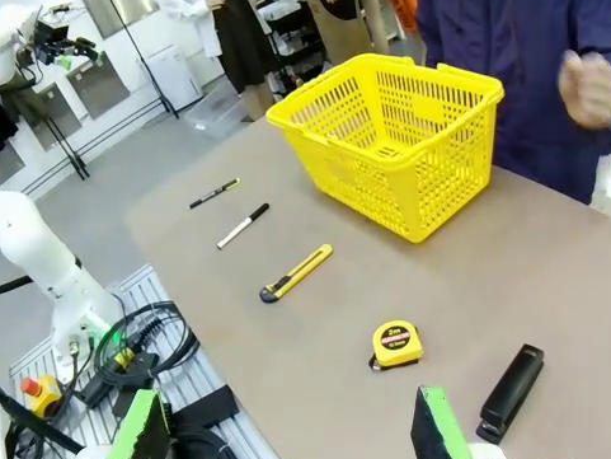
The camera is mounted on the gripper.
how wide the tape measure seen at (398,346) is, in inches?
Something like 2 in.
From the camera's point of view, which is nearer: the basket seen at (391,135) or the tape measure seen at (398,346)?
The tape measure, by the look of it.
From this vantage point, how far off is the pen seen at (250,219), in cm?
It's 92 cm away.
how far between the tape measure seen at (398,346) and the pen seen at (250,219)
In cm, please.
Estimated: 45 cm.
